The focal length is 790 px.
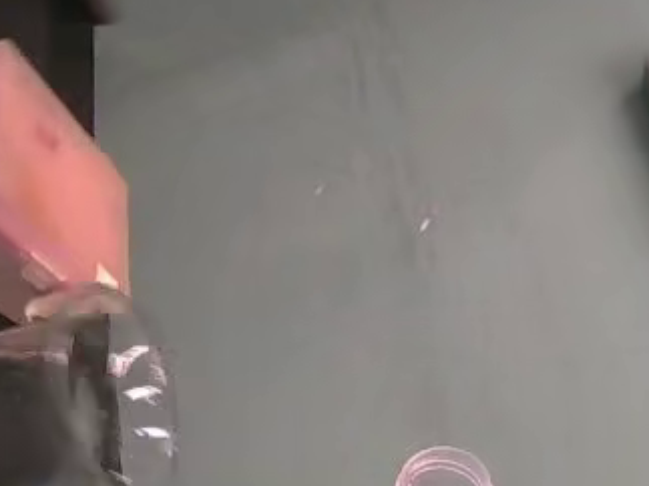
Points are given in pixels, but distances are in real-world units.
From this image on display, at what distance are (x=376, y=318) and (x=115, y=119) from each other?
46.1cm

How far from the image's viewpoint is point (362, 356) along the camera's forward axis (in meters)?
0.821

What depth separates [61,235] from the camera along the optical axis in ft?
1.205

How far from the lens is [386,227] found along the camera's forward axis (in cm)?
88.3

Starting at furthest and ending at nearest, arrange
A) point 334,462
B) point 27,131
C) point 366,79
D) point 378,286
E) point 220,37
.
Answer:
point 220,37, point 366,79, point 378,286, point 334,462, point 27,131

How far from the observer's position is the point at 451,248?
85.3 cm

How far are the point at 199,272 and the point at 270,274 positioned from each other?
84 millimetres

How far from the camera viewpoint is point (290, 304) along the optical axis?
0.871m

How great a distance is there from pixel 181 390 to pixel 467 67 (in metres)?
0.504

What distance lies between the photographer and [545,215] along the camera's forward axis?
2.767 ft

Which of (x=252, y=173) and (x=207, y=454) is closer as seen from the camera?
(x=207, y=454)

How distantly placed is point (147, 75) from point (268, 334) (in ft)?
1.399

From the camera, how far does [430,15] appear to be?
1010 millimetres

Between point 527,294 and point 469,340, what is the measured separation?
0.257ft

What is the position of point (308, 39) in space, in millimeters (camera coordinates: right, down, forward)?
(-19, -266, 1041)

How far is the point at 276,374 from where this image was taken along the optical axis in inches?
32.98

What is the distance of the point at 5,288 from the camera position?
379 mm

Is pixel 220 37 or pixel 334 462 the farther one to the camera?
pixel 220 37

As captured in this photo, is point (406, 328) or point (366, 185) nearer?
point (406, 328)

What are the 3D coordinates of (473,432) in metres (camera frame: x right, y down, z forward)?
(0.144, 0.184, 0.756)

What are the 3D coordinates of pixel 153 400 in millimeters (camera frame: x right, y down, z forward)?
(-36, 34, 175)

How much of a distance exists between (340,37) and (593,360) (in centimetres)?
52.8

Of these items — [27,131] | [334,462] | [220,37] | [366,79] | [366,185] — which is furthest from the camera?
[220,37]
